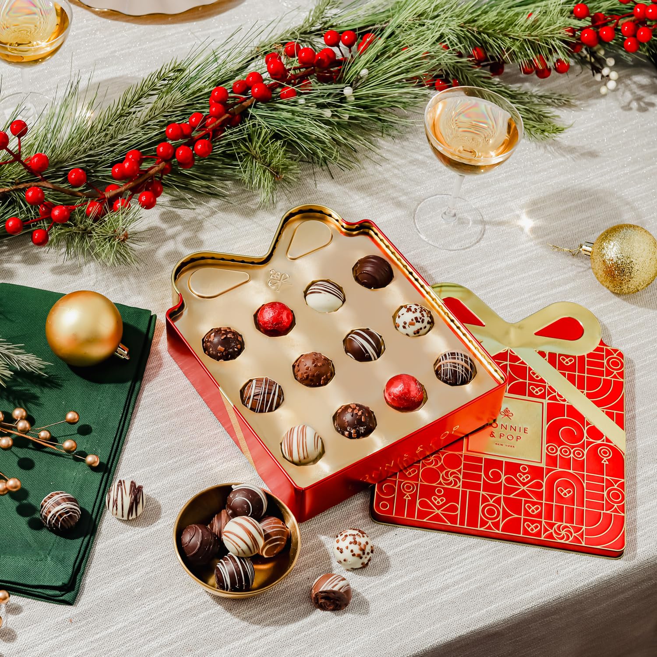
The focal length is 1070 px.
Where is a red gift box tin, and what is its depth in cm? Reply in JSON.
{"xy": [324, 334], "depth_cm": 80.7}
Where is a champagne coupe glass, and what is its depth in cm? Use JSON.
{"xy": [464, 152], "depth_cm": 85.0}
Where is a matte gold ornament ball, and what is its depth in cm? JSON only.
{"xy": [83, 328], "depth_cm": 77.7}
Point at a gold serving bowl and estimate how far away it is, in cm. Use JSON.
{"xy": [260, 564], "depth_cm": 72.4}
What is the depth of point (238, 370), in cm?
78.4
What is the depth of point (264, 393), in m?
0.764
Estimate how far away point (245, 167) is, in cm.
91.1
